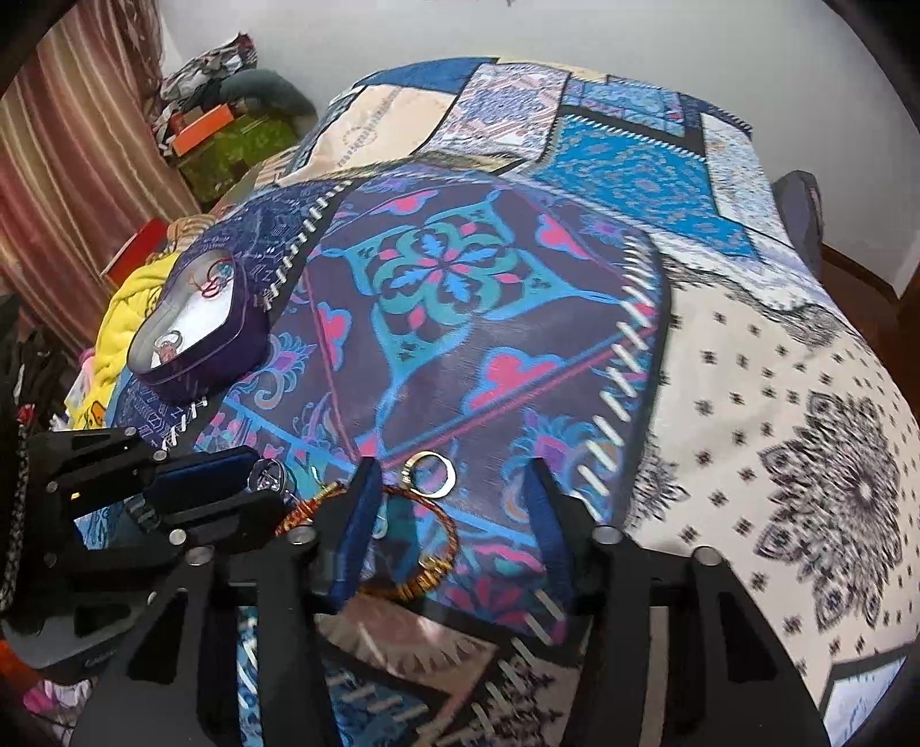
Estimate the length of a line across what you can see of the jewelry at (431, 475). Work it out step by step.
Real span: about 2.1 cm
Opposite edges: (406, 461), (453, 488)
Span in pixels = sqrt((453 - 406)^2 + (488 - 461)^2) = 54 px
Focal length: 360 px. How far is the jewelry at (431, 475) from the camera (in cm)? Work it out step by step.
Distance from the camera = focal length * real span / span in pixels = 360 * 2.1 / 54 = 14.0 cm
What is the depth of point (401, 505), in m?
0.130
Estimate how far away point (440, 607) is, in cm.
10.5
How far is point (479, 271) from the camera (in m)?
0.156
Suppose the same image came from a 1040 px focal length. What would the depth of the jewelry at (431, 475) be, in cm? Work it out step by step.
Distance from the camera = focal length * real span / span in pixels = 1040 * 2.1 / 54 = 40.4 cm
